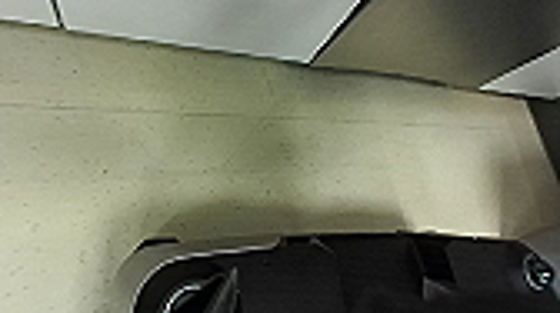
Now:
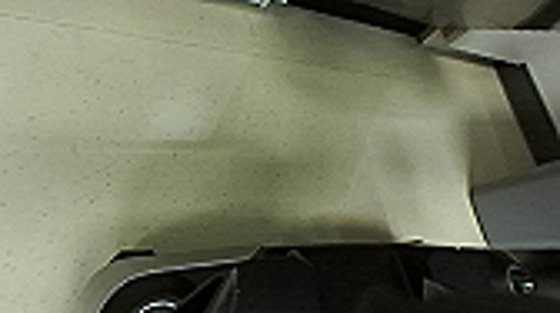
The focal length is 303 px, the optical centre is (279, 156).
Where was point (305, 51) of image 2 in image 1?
hidden
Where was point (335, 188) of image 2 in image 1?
[349, 177]
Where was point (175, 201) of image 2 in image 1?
[194, 189]
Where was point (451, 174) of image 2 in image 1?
[466, 164]
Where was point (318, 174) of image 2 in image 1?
[333, 163]
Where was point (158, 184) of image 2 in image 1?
[178, 173]
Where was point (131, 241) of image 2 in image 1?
[154, 228]
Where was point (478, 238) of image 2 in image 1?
[492, 227]
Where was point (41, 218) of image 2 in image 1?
[69, 204]
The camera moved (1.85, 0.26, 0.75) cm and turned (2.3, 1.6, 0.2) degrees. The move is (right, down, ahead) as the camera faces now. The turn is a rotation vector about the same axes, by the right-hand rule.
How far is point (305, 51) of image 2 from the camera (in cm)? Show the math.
In image 1: hidden, so can't triangulate
Estimated depth ~ 89.7 cm
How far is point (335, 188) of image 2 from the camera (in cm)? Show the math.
In image 1: (349, 177)
Lens distortion: small
With the camera's turn undone = (349, 177) rotated by (-2.3, -1.6, -0.2) degrees = (340, 189)
Disparity in x = 340 - 335 = 5 px, too small to triangulate
Estimated depth ~ 78.0 cm
